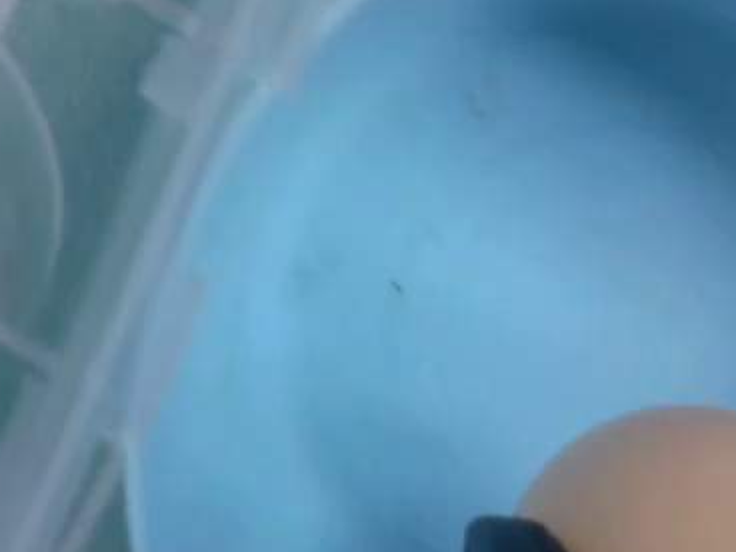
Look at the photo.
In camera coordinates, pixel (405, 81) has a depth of 0.161 metres.
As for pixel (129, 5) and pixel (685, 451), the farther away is pixel (129, 5).
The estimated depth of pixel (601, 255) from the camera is 0.171 metres.
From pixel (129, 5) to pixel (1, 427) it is 0.061 metres.
